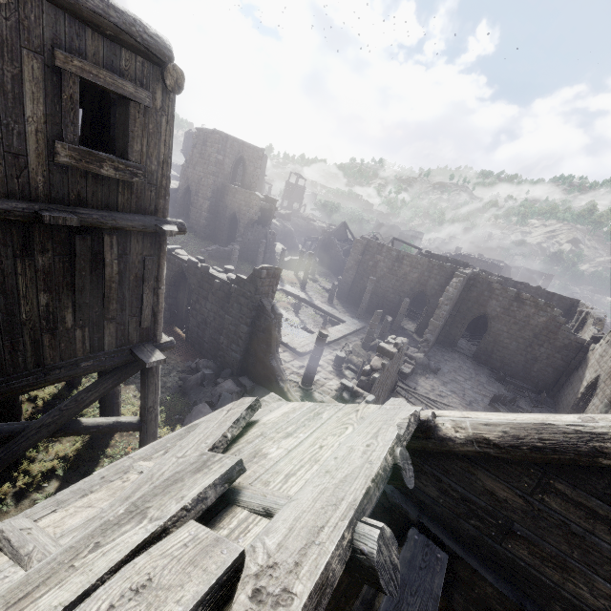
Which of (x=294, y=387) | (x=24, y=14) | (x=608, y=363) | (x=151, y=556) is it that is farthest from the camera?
(x=608, y=363)

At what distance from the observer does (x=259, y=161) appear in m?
34.1

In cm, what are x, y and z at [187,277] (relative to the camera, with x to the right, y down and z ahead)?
(-576, -138, 1493)

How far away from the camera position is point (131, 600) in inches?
51.9

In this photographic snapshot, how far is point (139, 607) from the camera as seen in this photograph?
1.29m

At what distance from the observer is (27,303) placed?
4.78 meters

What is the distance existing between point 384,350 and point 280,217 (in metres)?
39.8

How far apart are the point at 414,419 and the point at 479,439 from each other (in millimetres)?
605

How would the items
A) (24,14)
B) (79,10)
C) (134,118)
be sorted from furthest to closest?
1. (134,118)
2. (79,10)
3. (24,14)

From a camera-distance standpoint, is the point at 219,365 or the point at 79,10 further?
the point at 219,365

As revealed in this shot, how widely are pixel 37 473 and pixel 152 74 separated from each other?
919 centimetres

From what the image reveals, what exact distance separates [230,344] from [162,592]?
1241cm

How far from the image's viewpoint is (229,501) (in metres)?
2.11

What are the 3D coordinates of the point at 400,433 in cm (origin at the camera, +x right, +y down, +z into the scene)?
(80, 108, 256)

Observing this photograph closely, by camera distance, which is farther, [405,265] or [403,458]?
[405,265]

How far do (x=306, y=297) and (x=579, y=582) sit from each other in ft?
85.9

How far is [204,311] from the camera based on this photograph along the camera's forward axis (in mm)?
14680

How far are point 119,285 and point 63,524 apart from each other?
4.60 metres

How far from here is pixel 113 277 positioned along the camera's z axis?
5.67 m

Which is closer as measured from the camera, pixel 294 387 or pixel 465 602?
pixel 465 602

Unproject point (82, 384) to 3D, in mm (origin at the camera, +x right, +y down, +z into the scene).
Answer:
(-7913, 2796, 10844)

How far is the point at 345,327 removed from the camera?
24031 millimetres

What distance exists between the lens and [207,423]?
10.8ft
